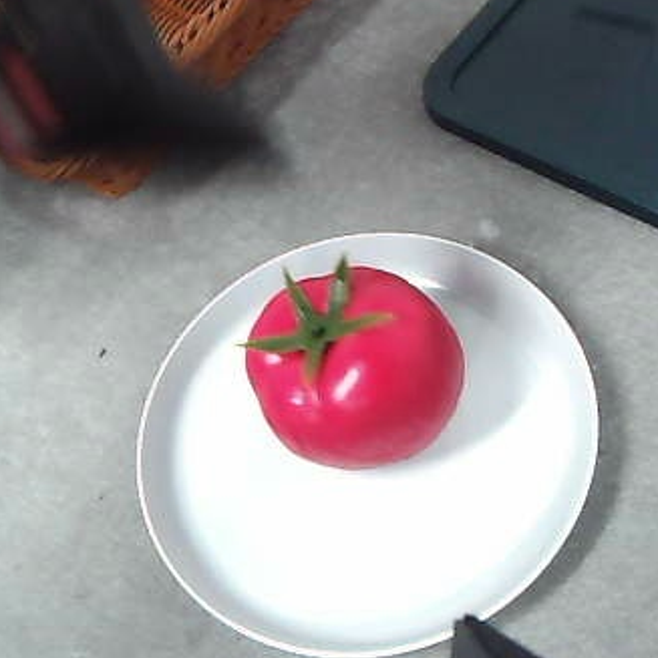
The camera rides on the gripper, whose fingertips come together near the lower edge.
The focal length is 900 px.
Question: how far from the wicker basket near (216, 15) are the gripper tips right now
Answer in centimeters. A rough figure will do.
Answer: 37

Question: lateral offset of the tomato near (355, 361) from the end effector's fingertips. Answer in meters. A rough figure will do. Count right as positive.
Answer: 0.05

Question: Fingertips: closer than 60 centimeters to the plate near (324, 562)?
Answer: Yes.

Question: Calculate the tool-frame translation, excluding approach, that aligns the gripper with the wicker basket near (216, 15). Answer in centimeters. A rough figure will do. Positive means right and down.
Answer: [1, -10]

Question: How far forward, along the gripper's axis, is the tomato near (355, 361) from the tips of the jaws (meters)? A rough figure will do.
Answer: 0.20

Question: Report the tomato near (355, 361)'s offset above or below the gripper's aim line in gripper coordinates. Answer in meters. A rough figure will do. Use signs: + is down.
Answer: 0.02

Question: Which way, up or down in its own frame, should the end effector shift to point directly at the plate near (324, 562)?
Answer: down

